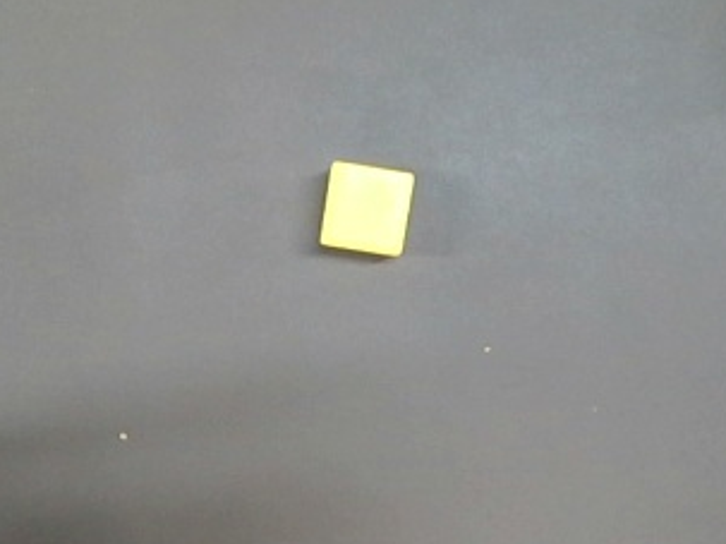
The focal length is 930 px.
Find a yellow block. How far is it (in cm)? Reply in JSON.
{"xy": [367, 207], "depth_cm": 54.0}
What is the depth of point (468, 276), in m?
0.598
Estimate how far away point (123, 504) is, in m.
0.621
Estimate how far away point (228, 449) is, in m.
0.615
